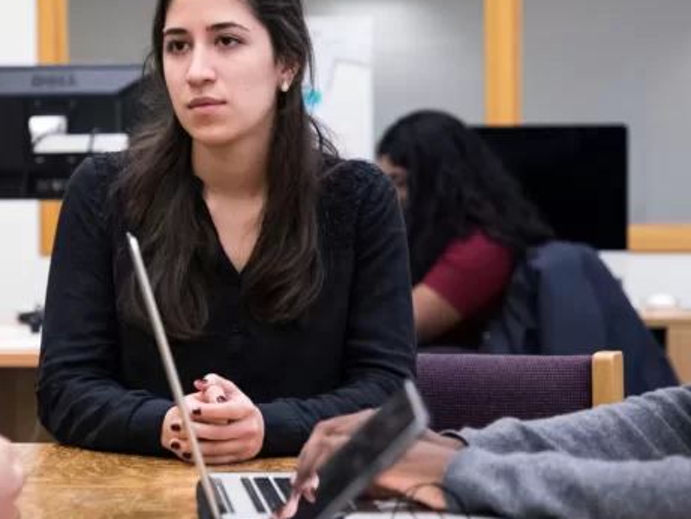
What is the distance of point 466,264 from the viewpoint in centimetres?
344

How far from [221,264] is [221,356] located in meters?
0.13

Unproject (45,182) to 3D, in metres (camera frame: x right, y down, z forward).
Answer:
(-0.68, -0.18, 3.05)

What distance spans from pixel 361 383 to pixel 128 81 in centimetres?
140

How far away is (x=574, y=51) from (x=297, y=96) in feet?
9.42

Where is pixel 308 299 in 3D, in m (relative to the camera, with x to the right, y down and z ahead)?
(-0.05, 0.05, 1.87)

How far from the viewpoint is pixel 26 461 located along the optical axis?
1540 mm

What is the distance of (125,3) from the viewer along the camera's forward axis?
185 inches

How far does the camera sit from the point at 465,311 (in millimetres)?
3449

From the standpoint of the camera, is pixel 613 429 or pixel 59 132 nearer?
pixel 613 429

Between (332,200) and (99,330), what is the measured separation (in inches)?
15.2

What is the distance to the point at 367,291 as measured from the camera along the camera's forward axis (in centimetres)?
193

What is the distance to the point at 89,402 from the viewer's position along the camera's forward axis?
171 centimetres

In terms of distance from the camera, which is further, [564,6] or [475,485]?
[564,6]

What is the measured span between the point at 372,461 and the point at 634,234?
160 inches

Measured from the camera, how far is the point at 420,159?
360cm

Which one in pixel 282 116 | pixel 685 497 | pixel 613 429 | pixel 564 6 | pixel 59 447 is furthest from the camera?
pixel 564 6

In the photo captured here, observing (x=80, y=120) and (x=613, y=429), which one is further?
(x=80, y=120)

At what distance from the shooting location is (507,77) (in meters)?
4.68

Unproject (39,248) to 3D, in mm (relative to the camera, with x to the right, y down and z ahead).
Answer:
(-1010, -36, 4441)

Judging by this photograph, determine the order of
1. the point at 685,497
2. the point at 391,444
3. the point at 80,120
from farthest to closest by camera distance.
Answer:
1. the point at 80,120
2. the point at 685,497
3. the point at 391,444

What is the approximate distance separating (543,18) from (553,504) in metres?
3.85

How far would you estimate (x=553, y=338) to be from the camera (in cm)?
317
